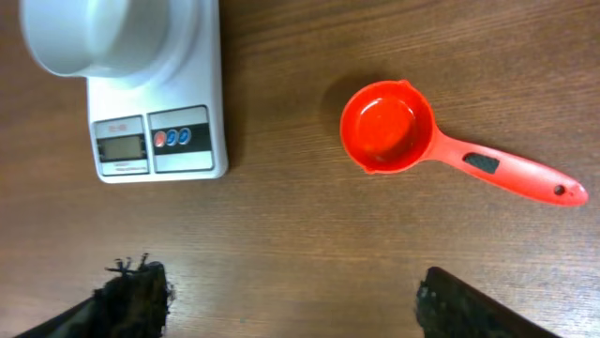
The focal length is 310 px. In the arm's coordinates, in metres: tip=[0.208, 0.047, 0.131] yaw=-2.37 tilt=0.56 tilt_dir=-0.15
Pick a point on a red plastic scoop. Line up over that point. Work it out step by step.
Red plastic scoop: at (392, 136)
Spot straight below the gripper: (365, 217)
Gap right in the picture ≈ 0.020 m
Gap up in the picture ≈ 0.060 m
Picture right, in the arm's axes = (cos(yaw), sin(yaw)) = (cos(-2.37), sin(-2.37)) = (-0.717, -0.697)
Picture up, in the arm's axes = (-sin(yaw), cos(yaw)) = (0.697, -0.717)
Move = gap right * picture right + gap up * picture up = 0.020 * (-0.717, -0.697) + 0.060 * (0.697, -0.717) = (0.027, -0.057) m
Goal = tip + move = (0.208, 0.047) + (0.027, -0.057) = (0.235, -0.010) m
Distance to move = sqrt(0.027^2 + (-0.057)^2) = 0.063 m
Lined up before the move (within 0.02 m)? 0.063 >= 0.02, so no
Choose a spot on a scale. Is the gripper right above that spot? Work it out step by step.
Scale: at (155, 104)
Spot straight below the gripper: (365, 217)
Gap right in the picture ≈ -0.184 m
Gap up in the picture ≈ 0.094 m
Picture right, in the arm's axes = (cos(yaw), sin(yaw)) = (cos(-2.37), sin(-2.37)) = (-0.717, -0.697)
Picture up, in the arm's axes = (-sin(yaw), cos(yaw)) = (0.697, -0.717)
Move = gap right * picture right + gap up * picture up = -0.184 * (-0.717, -0.697) + 0.094 * (0.697, -0.717) = (0.197, 0.061) m
Goal = tip + move = (0.208, 0.047) + (0.197, 0.061) = (0.405, 0.108) m
Distance to move = sqrt(0.197^2 + 0.061^2) = 0.206 m
Lined up (within 0.02 m)? 0.206 >= 0.02, so no
